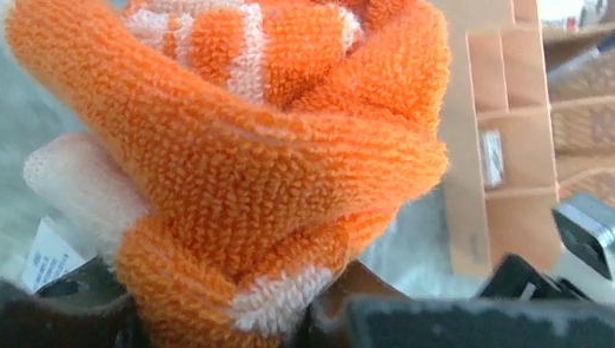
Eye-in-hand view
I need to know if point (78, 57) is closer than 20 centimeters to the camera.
Yes
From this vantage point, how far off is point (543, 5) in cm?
The camera is 57.1 centimeters from point (543, 5).
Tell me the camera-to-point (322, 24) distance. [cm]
Depth: 8.4 centimeters.
